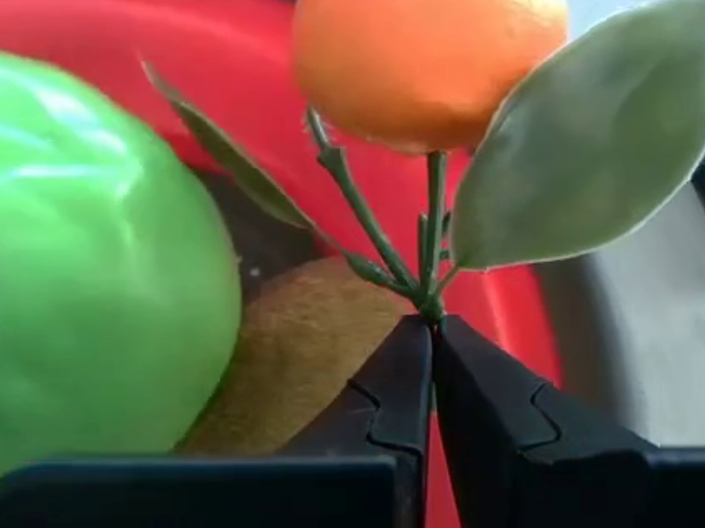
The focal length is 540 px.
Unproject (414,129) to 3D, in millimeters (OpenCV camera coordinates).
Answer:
(11, -25, 98)

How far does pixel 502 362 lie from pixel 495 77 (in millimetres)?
49

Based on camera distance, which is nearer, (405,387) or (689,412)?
(405,387)

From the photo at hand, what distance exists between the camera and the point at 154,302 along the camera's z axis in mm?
94

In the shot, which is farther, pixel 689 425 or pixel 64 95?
pixel 689 425

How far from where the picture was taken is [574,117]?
88 millimetres

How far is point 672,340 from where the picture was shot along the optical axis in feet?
5.89

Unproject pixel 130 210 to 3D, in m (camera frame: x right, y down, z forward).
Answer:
(-0.037, -0.009, 0.093)

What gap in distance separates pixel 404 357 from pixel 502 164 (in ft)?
0.13

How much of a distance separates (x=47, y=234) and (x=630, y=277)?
199.2 centimetres

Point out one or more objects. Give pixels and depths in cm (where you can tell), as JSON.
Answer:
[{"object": "brown kiwi", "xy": [297, 352]}, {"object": "green apple", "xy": [27, 272], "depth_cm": 7.9}, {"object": "orange fruit", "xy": [427, 39], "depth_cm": 9.3}]

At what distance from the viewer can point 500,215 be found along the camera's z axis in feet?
0.32

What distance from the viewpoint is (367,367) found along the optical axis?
0.268 ft

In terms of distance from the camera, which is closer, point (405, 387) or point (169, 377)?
point (405, 387)

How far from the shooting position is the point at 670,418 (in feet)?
5.51

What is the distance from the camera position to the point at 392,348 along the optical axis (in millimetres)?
89

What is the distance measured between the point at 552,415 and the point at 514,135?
5.0 cm

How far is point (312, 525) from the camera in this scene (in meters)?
0.04
